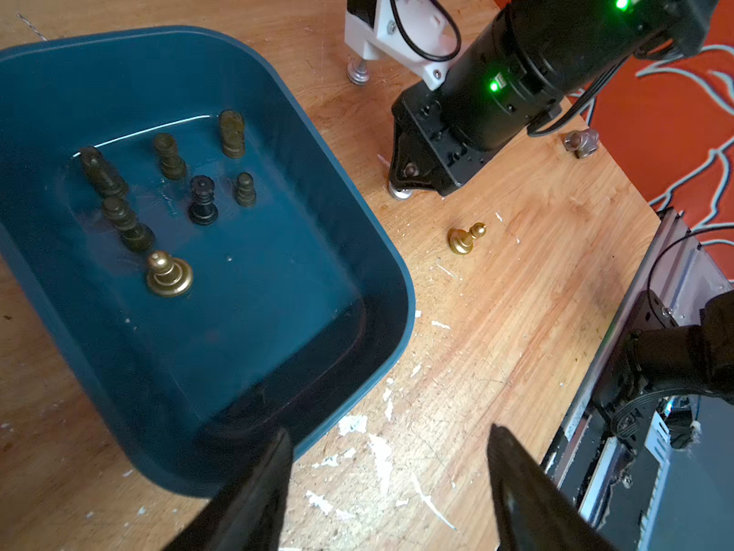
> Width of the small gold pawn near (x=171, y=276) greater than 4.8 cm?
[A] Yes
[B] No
B
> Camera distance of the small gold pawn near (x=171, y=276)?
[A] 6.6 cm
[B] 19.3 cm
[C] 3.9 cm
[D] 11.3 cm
B
